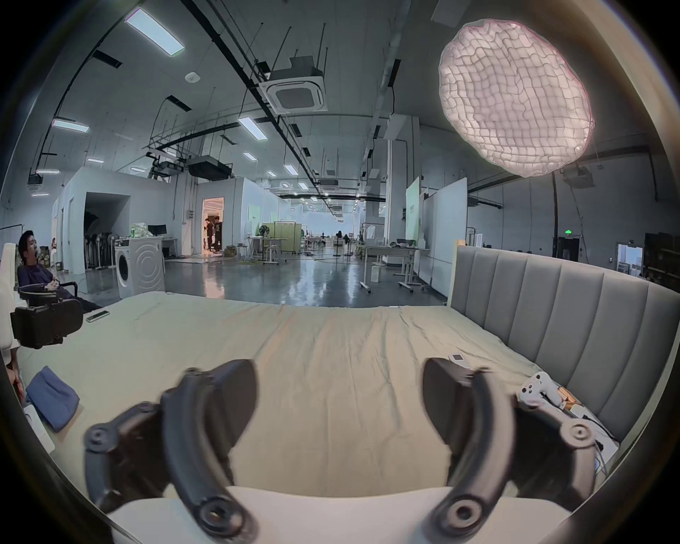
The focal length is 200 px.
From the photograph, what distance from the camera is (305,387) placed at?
0.434 meters

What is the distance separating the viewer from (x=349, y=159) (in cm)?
731.9

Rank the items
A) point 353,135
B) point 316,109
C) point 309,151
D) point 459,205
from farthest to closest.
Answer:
point 309,151 > point 353,135 > point 316,109 > point 459,205

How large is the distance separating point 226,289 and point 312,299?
5.020 ft

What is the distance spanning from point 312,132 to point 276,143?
1331 mm

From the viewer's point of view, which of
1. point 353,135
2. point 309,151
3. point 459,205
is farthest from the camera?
point 309,151

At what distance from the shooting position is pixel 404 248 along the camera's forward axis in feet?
10.590

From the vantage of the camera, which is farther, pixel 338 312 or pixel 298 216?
pixel 298 216

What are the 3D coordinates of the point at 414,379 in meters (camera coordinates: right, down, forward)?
(0.200, 0.287, 0.468)

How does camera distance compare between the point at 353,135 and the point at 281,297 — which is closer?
the point at 281,297

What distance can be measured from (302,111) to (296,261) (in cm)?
412.8

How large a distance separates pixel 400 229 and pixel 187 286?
5567 millimetres

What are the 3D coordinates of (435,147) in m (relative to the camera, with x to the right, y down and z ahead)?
(3.455, -4.529, 5.848)

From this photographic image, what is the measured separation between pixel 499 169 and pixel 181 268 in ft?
36.445

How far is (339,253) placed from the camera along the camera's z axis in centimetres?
701.9

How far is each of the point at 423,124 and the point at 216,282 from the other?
7.552 metres

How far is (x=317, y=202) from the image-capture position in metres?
7.137

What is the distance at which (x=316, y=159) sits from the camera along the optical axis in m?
7.389

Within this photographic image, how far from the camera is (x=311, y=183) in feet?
24.481

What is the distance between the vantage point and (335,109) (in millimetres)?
4949

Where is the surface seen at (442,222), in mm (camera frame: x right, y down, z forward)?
(1714, -830, 3051)

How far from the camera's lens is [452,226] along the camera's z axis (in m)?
2.666

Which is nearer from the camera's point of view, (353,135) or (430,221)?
(430,221)
